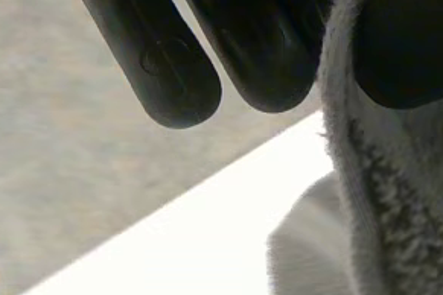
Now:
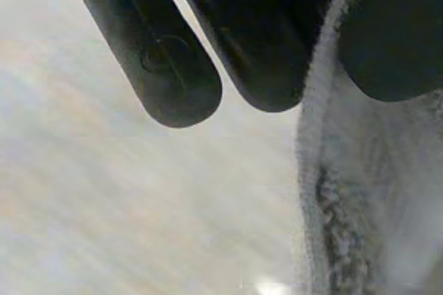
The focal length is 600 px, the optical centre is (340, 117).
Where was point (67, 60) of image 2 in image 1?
out of view
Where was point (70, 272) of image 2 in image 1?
out of view
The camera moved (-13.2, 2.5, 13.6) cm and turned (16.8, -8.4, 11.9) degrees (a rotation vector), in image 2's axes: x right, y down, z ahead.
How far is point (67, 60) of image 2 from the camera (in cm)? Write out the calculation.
Same point in image 1: out of view, so can't triangulate
Depth ≈ 53.6 cm
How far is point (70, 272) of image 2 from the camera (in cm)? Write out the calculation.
Same point in image 1: out of view, so can't triangulate
Depth ≈ 51.2 cm
